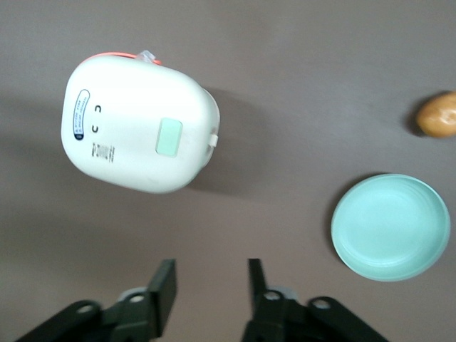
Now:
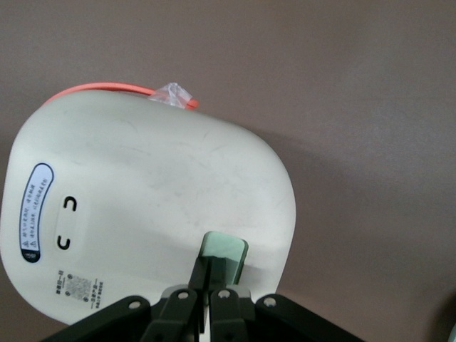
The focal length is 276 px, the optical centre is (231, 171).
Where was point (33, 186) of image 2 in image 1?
[79, 101]
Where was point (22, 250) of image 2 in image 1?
[74, 134]
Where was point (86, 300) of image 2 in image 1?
[106, 158]
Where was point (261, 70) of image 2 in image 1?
[209, 47]
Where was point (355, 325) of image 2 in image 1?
[277, 217]
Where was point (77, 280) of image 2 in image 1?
[102, 147]
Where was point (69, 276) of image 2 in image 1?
[98, 145]
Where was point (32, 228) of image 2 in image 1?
[79, 122]
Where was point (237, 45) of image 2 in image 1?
[193, 32]
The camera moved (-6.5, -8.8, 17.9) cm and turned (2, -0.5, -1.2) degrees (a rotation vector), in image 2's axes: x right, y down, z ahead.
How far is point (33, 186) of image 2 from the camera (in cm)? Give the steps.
In image 1: (79, 101)
Lens distortion: small
With the camera's turn undone = (79, 101) rotated by (-2, 0.5, 1.2) degrees = (85, 108)
Disparity in y = 108 - 186 = -78 px
Pixels from centre = 108 - 171 = -63 px
Depth = (focal length × move down - pixels from centre × move ahead) / disparity = (276 × (-8.8) - (-63) × 17.9) / (-78) = (-2428.8 - (-1127.7)) / (-78) = -1301.1 / (-78) = 16.7 cm
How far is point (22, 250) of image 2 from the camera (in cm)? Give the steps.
In image 1: (74, 134)
Lens distortion: small
With the camera's turn undone = (74, 134) rotated by (-2, 0.5, 1.2) degrees = (79, 141)
Disparity in y = 141 - 250 = -109 px
Pixels from centre = 141 - 171 = -30 px
Depth = (focal length × move down - pixels from centre × move ahead) / disparity = (276 × (-8.8) - (-30) × 17.9) / (-109) = (-2428.8 - (-537)) / (-109) = -1891.8 / (-109) = 17.4 cm
